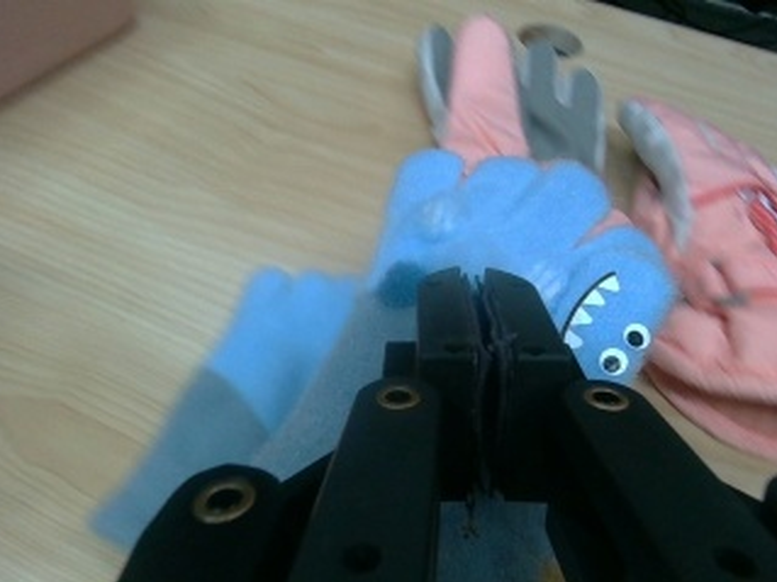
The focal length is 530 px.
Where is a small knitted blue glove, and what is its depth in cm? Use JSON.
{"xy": [517, 217], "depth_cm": 10.9}
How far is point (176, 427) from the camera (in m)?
0.190
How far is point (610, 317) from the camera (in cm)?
9.7
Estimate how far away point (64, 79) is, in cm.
32.1
